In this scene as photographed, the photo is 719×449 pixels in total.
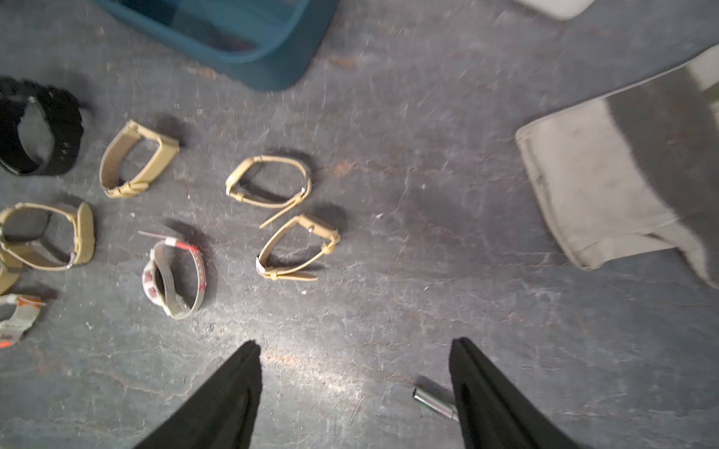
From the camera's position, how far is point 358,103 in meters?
0.246

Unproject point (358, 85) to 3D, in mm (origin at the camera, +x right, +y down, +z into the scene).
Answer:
(4, -122, 248)

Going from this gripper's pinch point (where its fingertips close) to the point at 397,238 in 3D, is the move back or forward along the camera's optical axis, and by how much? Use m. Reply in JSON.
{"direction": "forward", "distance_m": 0.137}

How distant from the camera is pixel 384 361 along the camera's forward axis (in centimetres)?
22.1

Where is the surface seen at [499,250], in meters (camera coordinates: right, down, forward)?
(0.131, 0.027, 0.227)

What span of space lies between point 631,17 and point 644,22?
0.040 ft

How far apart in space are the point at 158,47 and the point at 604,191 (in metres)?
0.451

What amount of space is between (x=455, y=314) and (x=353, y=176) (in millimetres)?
149

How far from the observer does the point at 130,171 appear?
0.821 ft

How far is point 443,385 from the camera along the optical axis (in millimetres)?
217

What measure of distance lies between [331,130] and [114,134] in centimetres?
22.3

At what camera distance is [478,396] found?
7.2 centimetres

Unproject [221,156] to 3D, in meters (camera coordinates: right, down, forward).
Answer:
(-0.131, -0.057, 0.248)

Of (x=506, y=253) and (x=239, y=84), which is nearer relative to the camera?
(x=506, y=253)

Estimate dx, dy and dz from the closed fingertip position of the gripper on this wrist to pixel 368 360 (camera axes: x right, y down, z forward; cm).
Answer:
(1.2, 6.6, 12.7)

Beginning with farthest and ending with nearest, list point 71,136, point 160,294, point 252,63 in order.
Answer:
point 71,136, point 160,294, point 252,63

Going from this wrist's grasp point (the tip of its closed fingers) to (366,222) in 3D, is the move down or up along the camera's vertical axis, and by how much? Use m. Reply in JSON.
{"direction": "up", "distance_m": 0.047}

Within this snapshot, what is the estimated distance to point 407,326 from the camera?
224 mm

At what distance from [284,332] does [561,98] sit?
0.328m

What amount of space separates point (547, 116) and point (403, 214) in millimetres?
156

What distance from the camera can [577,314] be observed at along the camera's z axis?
0.218 meters

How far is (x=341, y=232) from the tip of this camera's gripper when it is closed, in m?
0.146

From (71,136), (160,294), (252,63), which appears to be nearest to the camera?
(252,63)

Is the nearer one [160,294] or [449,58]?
[160,294]

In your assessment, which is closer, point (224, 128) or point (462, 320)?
point (462, 320)

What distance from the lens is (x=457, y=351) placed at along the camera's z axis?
9.0cm

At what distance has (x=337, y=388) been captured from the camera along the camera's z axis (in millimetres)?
221
